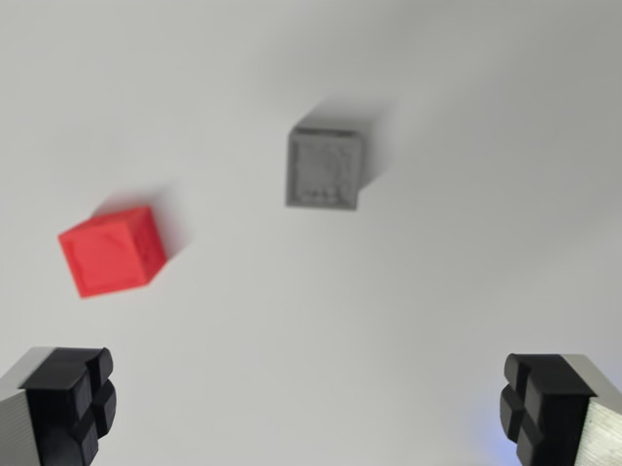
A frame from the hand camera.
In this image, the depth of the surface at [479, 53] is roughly 380mm.
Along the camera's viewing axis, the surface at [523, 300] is 440mm out.
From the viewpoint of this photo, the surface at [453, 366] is 461mm away.
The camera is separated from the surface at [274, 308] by 447mm.
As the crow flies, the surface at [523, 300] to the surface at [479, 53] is 215mm.
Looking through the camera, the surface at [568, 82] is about 385mm away.
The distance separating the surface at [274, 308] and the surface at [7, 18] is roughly 314mm.
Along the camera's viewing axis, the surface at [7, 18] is 378mm out.
